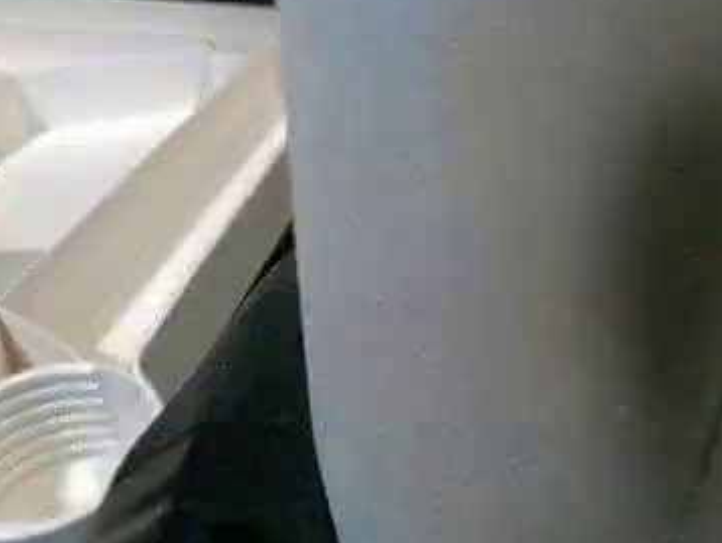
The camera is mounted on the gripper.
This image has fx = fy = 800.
[request] the depth at pixel (658, 243)? (Unit: inches) Format: JSON
[reply] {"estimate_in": 1.9}
[request] Please compute the straight-line distance between pixel (658, 243) and pixel (702, 31). (Unit: inches) Format: JSON
[reply] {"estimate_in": 0.5}
[request] For my depth test, please say which of pixel (614, 29) and pixel (150, 469) is the farther object. Format: JSON
[reply] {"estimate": "pixel (150, 469)"}
[request] What depth would a depth sensor at the camera report for pixel (702, 31)? (Unit: inches) Format: JSON
[reply] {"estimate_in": 1.6}
